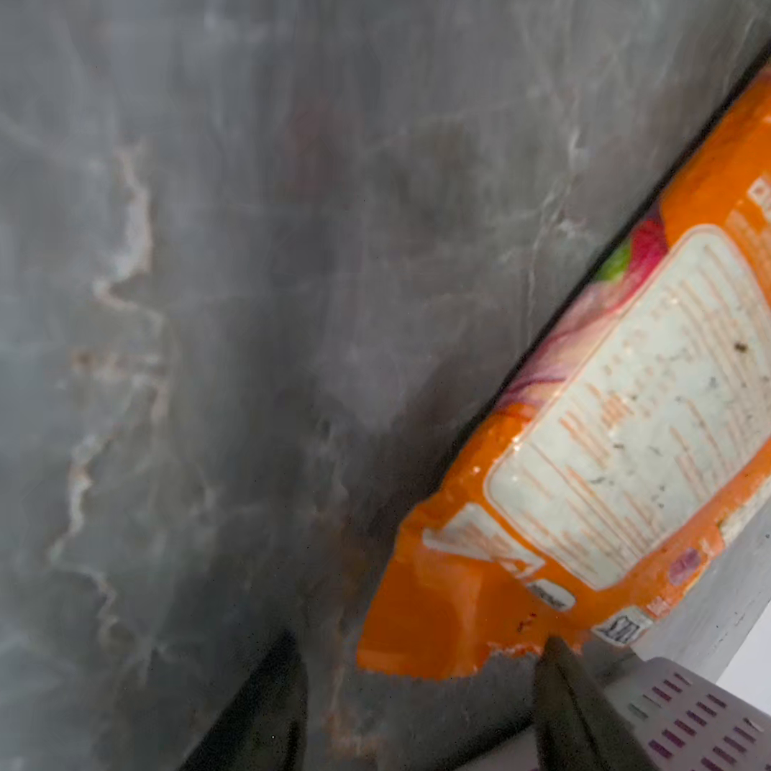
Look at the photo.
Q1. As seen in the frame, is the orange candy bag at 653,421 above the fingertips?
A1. Yes.

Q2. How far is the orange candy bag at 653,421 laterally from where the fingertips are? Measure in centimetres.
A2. About 4.4 cm to the right.

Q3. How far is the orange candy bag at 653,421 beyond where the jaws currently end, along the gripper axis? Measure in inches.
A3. Looks like 0.7 in.

